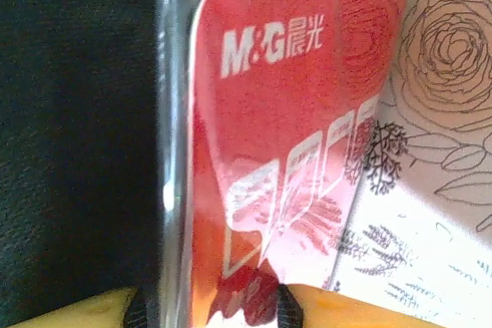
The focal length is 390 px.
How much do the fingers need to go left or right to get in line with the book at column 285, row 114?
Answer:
The side-to-side move that centers the gripper on the book at column 285, row 114 is 0.5 inches right.
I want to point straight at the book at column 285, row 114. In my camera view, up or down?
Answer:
Judging by the wrist camera, the tool tip reaches alignment with the book at column 285, row 114 by moving up.
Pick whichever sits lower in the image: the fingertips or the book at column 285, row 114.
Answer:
The fingertips are lower in the image.
